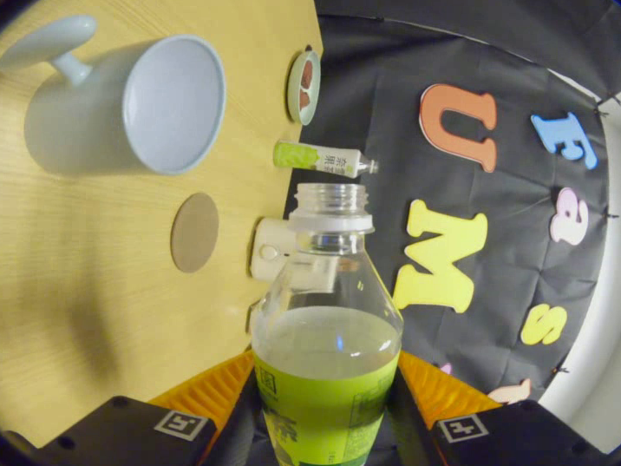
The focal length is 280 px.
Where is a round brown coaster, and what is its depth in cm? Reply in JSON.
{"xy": [194, 232], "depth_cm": 33.1}
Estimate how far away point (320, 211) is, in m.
0.11
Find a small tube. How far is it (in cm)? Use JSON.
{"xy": [322, 157], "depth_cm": 50.5}
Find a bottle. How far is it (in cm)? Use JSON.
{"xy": [326, 339], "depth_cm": 9.6}
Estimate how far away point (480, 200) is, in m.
0.77
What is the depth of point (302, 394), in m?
0.09
